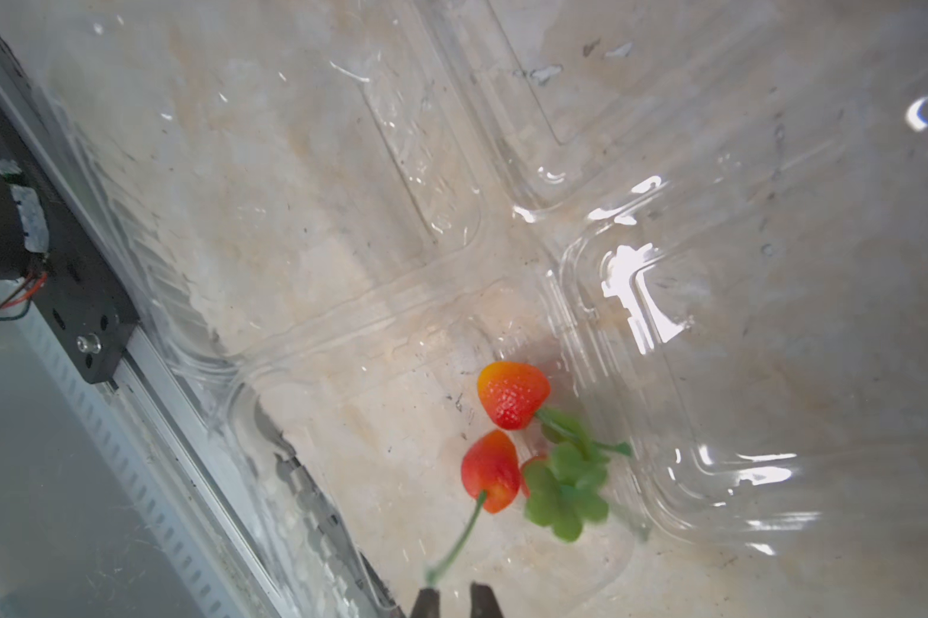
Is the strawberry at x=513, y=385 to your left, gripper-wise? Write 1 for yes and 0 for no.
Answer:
0
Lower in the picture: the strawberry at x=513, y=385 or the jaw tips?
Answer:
the jaw tips
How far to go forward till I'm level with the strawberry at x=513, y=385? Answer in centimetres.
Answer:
5 cm
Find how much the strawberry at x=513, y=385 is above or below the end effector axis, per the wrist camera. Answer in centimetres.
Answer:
2 cm up
